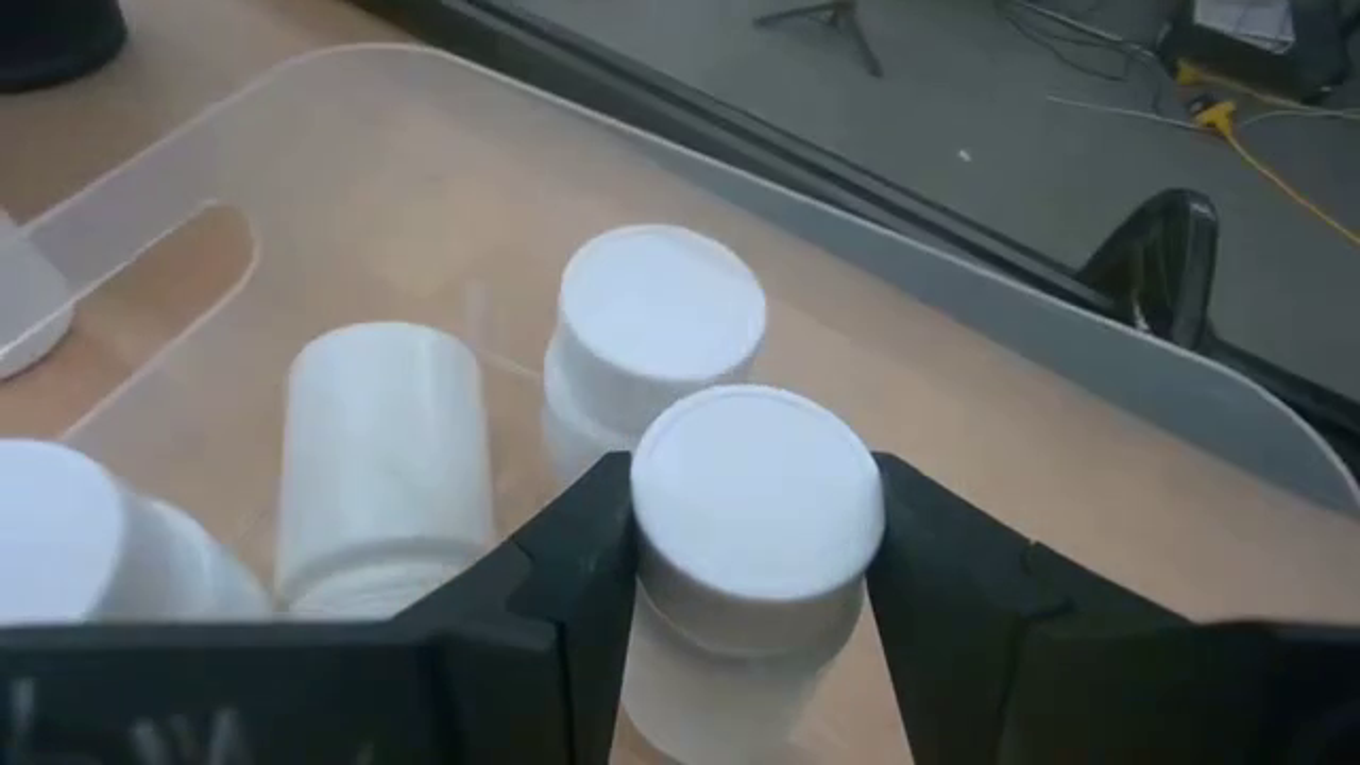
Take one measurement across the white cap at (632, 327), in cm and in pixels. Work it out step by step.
Physical size: about 3.9 cm
Endpoints: (564, 363), (747, 268)
Apparent size = sqrt((747 - 564)^2 + (363 - 268)^2) = 206 px
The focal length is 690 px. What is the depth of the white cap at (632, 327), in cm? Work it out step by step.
Distance = focal length * physical size / apparent size = 690 * 3.9 / 206 = 13.1 cm
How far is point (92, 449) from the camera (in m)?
0.164
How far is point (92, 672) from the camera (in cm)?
3.4
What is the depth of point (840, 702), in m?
0.159
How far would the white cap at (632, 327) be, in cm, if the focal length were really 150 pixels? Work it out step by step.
Distance = focal length * physical size / apparent size = 150 * 3.9 / 206 = 2.8 cm
